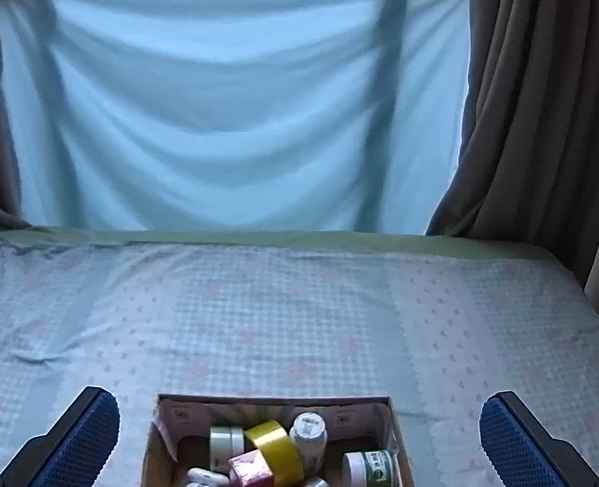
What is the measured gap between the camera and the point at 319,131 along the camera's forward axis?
1.097 meters

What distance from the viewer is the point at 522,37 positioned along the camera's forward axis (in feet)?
2.440

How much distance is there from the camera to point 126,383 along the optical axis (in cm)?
62.3

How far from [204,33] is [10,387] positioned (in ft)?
2.877

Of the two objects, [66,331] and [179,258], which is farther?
[179,258]

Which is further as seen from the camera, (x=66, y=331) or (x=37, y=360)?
(x=66, y=331)

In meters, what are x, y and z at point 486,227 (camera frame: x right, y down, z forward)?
(0.470, -0.046, 1.017)

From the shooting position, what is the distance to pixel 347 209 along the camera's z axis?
122.2 cm

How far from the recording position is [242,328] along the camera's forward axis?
0.745 metres

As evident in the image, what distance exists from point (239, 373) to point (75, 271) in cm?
45.7

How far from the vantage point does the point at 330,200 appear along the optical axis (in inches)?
47.43

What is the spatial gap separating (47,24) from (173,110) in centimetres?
44.8

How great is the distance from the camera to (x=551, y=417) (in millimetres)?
584

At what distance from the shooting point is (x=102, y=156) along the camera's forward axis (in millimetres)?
1107

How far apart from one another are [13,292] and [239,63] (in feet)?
2.456

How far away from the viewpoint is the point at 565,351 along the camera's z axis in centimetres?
70.5

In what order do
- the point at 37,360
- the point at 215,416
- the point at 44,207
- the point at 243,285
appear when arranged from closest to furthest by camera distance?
the point at 215,416 < the point at 37,360 < the point at 243,285 < the point at 44,207

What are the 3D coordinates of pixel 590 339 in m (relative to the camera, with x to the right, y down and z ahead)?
(0.606, 0.191, 0.733)

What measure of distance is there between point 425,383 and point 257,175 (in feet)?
2.370

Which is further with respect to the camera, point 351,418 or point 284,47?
point 284,47

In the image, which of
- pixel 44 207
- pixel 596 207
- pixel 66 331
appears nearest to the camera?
pixel 66 331

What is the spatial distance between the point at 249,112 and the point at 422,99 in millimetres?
451

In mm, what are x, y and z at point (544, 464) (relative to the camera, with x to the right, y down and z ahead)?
(54, 48, 74)
